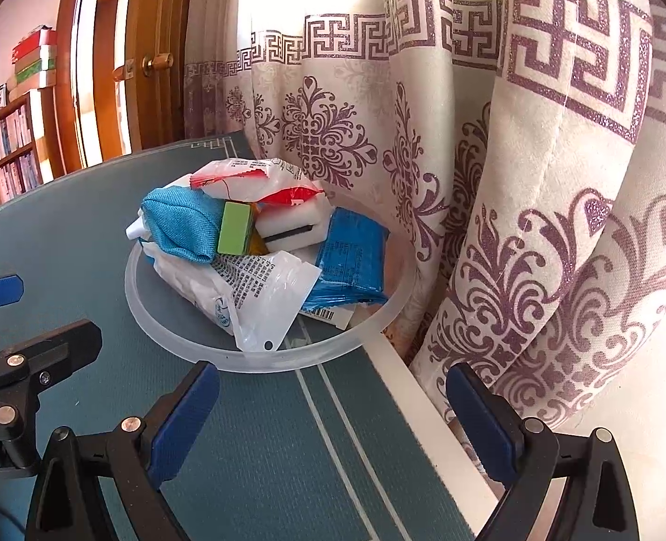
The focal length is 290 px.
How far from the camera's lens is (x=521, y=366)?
0.10m

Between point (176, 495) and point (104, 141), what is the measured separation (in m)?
2.54

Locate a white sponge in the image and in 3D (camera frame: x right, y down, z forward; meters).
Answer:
[293,234], at (-0.027, -0.025, 0.193)

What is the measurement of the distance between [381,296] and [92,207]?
0.42 metres

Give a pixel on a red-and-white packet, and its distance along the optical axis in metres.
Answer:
[255,182], 0.151 metres

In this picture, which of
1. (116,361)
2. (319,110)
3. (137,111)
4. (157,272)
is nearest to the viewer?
(116,361)

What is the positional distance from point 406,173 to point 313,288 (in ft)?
0.36

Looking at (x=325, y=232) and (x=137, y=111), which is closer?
(x=325, y=232)

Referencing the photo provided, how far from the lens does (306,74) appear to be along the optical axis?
0.24 metres

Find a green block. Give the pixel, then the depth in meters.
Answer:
(235,229), 0.152 meters

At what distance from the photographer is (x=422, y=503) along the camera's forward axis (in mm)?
109

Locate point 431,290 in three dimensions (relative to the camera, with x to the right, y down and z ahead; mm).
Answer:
(64, 13, 179)

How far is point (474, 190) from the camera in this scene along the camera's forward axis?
0.531ft

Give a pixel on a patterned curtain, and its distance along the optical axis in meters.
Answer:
(541, 198), 0.074 meters

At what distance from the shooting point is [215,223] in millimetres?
160

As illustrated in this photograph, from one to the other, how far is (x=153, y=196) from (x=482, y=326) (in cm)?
19.3

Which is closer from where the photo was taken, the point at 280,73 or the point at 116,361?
the point at 116,361

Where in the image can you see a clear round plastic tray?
(180, 339)

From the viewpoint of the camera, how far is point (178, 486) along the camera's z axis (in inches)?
4.04

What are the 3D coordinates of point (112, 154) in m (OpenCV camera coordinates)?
(-1.811, -0.980, 1.716)

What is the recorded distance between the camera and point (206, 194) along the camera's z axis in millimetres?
163

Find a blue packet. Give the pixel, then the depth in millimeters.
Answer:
[354, 257], 188 millimeters

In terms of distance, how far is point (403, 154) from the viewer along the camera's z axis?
0.628 ft
